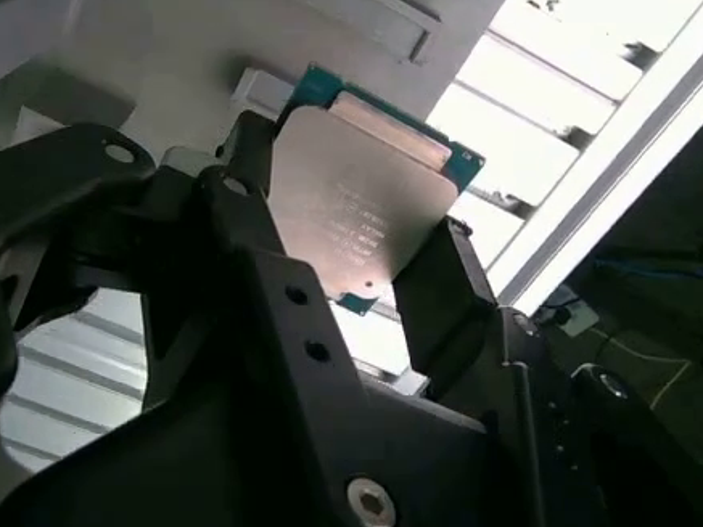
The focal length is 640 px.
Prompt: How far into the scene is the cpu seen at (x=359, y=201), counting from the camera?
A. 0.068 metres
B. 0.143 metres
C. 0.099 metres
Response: B

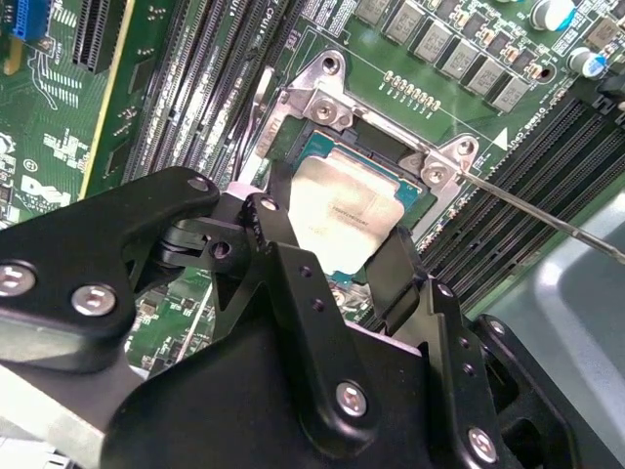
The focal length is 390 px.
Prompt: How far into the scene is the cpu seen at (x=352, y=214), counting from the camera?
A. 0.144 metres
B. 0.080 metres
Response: A

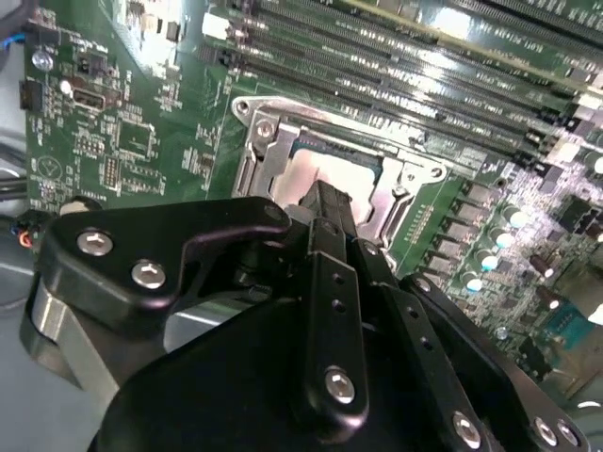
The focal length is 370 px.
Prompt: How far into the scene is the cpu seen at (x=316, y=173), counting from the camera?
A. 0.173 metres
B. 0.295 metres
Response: A

